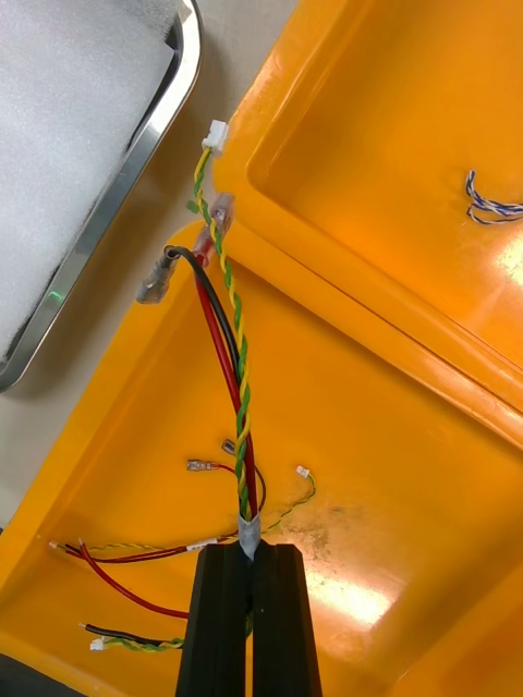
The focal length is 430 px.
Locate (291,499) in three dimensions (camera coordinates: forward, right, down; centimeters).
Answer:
(30.2, 2.8, 10.6)

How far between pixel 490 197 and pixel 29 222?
26.6cm

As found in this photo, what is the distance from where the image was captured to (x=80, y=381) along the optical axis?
29.1 centimetres

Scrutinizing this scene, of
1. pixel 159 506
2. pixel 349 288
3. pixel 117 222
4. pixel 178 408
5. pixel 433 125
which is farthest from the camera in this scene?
pixel 159 506

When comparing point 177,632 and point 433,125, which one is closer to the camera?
point 433,125

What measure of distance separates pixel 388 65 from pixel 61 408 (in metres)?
0.290

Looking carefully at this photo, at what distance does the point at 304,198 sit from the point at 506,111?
0.116 metres

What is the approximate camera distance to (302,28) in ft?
0.552

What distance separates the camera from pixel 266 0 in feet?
0.734

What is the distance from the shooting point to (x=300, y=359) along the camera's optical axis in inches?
10.77

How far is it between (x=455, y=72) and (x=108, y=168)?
0.194 metres

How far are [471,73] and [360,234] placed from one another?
9.9 centimetres

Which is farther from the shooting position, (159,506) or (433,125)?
(159,506)

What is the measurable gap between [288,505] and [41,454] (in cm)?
18.1

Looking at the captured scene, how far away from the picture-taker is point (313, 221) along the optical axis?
25.0cm

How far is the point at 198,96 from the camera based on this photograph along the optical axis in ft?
0.782

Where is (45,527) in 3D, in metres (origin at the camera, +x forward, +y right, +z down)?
(0.259, -0.126, 0.109)

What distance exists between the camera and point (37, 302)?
0.260 m

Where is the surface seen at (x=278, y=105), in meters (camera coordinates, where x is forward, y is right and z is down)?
(0.176, 0.011, -0.100)

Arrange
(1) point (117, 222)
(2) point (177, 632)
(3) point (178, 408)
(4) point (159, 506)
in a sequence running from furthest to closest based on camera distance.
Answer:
(2) point (177, 632) > (4) point (159, 506) > (3) point (178, 408) > (1) point (117, 222)

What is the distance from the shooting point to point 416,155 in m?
0.238

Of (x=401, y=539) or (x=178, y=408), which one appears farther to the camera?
(x=401, y=539)

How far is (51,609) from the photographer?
11.41 inches
